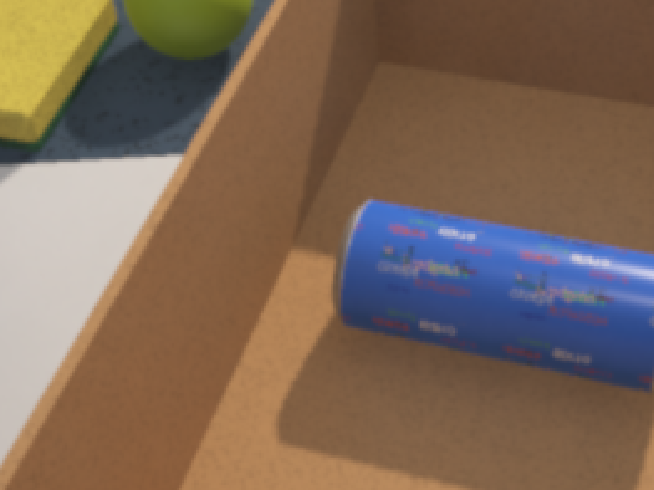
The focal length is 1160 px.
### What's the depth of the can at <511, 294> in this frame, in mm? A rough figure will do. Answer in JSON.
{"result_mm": 440}

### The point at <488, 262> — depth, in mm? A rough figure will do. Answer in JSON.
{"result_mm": 445}

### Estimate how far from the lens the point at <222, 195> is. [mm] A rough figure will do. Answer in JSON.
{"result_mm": 432}

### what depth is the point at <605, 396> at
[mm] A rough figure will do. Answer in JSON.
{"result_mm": 462}

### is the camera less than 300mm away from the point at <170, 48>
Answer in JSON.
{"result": false}

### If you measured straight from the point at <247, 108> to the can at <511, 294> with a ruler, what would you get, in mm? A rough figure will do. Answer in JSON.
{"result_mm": 122}

